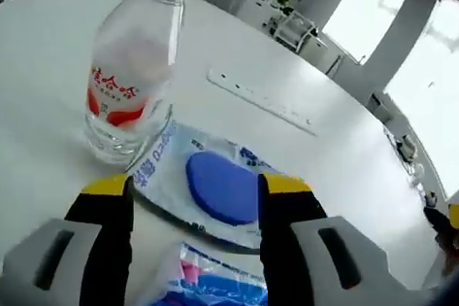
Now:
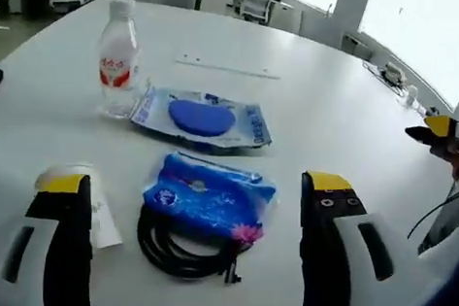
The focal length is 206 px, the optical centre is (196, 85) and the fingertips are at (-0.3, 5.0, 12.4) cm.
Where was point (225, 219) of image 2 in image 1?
out of view
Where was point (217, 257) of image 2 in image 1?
out of view
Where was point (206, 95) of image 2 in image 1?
[241, 150]
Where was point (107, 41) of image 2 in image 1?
[116, 30]
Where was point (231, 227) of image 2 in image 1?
out of view
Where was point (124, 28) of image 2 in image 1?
[158, 15]
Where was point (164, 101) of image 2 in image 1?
[183, 149]
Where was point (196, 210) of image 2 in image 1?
out of view
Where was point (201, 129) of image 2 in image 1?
[227, 214]
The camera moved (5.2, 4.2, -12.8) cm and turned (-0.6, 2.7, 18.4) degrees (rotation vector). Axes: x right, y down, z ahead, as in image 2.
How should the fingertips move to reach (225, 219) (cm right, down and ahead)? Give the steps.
In image 1: out of view, so can't triangulate
Depth ~ 17.4 cm
Right of the camera ~ 3.0 cm
Down from the camera ~ 13.4 cm
From the fingertips = (right, down, depth) - fingertips = (3.0, 13.4, 17.4) - (-0.3, 5.0, 12.4) = (3.3, 8.4, 5.0) cm
Between the fingers? no
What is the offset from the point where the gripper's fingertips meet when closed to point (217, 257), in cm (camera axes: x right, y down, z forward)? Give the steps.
In image 1: out of view, so can't triangulate
Depth ~ 14.9 cm
Right of the camera ~ 2.1 cm
Down from the camera ~ 17.0 cm
From the fingertips = (right, down, depth) - fingertips = (2.1, 17.0, 14.9) - (-0.3, 5.0, 12.4) = (2.4, 12.0, 2.5) cm
Between the fingers? no
